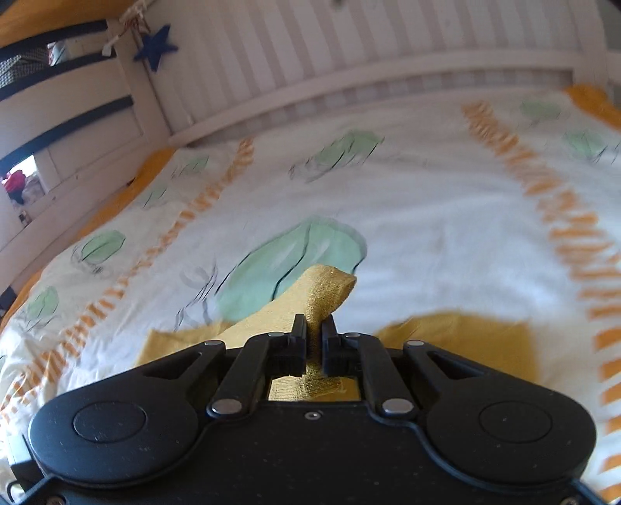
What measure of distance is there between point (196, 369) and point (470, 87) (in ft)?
3.457

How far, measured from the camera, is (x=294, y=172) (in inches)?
29.28

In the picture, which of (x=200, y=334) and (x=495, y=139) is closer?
(x=200, y=334)

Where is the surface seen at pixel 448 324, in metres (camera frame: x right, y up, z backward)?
(0.120, -0.062, -0.234)

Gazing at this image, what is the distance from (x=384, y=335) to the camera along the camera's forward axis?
9.92 inches

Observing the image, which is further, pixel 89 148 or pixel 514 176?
pixel 89 148

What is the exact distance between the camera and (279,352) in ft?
0.320

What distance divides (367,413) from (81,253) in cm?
86.1

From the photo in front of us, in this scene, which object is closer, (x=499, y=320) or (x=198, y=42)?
(x=499, y=320)

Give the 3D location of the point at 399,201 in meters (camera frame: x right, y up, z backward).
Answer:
(0.138, 0.086, -0.449)

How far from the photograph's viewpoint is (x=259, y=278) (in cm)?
41.6

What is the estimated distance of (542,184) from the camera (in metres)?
0.348

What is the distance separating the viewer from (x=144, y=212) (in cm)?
73.4

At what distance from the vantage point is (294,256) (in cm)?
43.1

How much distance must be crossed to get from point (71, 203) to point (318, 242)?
37.39 inches

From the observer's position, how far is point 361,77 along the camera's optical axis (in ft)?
2.716

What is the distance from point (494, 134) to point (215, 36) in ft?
3.471

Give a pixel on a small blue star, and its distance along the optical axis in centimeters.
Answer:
(157, 47), 89.0 centimeters
